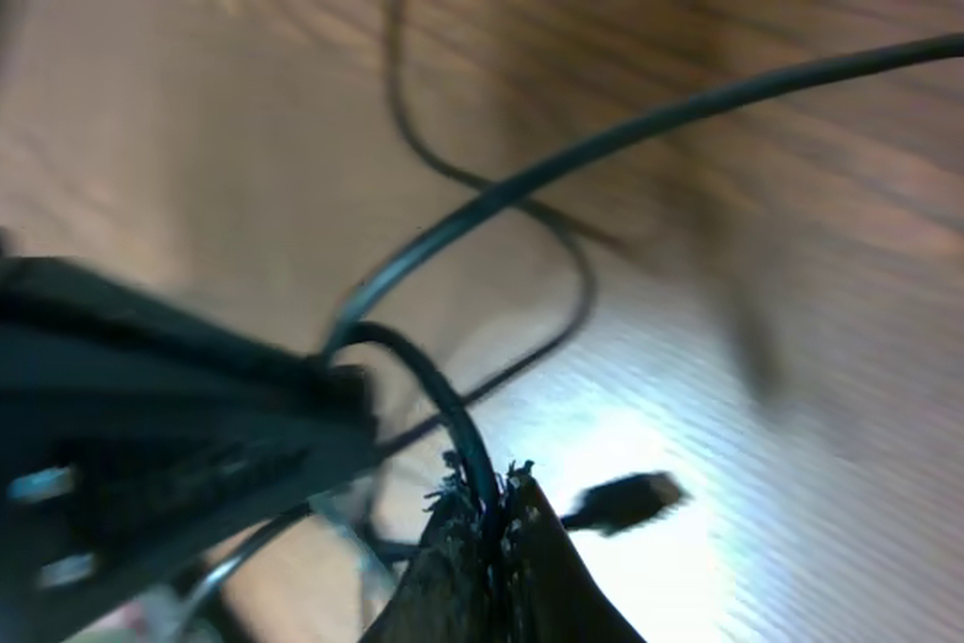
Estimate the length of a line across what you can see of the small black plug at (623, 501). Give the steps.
Actual span ≈ 2.1 cm
Edge pixels: (615, 480), (633, 528)
Span in the image = √((633 - 615)² + (528 - 480)²) = 51 px
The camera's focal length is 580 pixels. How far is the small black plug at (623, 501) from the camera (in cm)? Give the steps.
Depth = focal length · actual span / span in the image = 580 · 2.1 / 51 = 23.9 cm
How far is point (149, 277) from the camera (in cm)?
46.5
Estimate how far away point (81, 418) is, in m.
0.099
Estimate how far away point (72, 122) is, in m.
0.535
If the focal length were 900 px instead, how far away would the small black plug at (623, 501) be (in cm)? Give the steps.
Depth = focal length · actual span / span in the image = 900 · 2.1 / 51 = 37.1 cm
